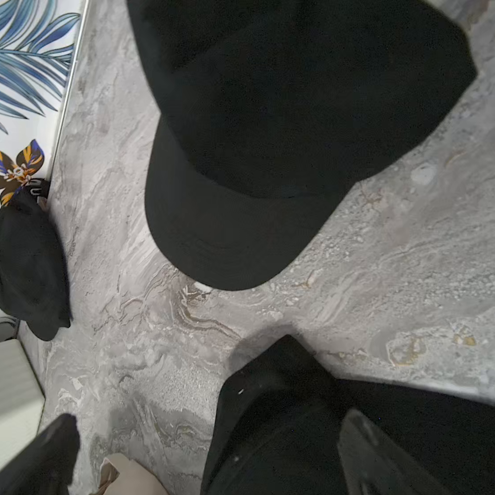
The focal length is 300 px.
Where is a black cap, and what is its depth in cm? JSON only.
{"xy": [25, 274], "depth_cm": 42.8}
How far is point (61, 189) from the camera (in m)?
0.447
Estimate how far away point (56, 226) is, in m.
0.474
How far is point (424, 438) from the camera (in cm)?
16.7
